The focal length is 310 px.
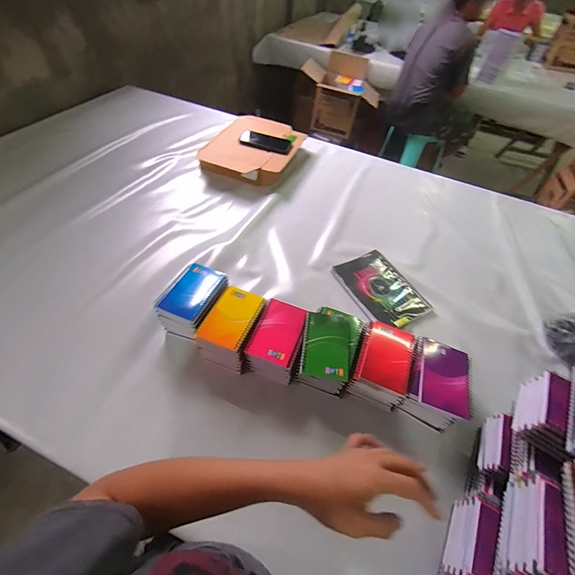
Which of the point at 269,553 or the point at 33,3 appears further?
the point at 33,3

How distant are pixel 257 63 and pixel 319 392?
2.32 meters

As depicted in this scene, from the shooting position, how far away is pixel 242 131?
1.06 meters

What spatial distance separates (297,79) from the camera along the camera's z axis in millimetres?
2323

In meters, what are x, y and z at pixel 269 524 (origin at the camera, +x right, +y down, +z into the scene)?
(-0.026, 0.343, 0.449)

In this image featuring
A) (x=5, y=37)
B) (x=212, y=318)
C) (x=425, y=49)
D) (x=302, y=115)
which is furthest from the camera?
(x=302, y=115)

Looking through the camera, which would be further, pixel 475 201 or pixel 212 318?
pixel 475 201

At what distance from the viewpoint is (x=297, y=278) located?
2.544ft

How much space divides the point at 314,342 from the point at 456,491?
1.080ft

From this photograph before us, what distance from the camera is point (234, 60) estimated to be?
2.03m

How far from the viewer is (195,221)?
0.85 m

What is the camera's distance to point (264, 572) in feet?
1.28

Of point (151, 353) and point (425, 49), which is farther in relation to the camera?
point (425, 49)

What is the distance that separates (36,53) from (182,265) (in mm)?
1026

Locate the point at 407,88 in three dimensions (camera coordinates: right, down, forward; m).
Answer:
(0.661, -1.095, 1.708)

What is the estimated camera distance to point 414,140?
6.225ft

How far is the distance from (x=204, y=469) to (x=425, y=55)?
6.673ft

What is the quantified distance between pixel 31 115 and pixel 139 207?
0.76 meters

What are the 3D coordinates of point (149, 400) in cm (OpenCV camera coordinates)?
(-24.7, 20.1, 55.4)

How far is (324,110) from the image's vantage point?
6.479ft

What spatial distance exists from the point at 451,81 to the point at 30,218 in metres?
1.94

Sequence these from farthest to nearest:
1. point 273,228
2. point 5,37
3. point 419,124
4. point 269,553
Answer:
point 419,124 > point 5,37 > point 273,228 > point 269,553

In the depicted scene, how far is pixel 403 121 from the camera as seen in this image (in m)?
1.87
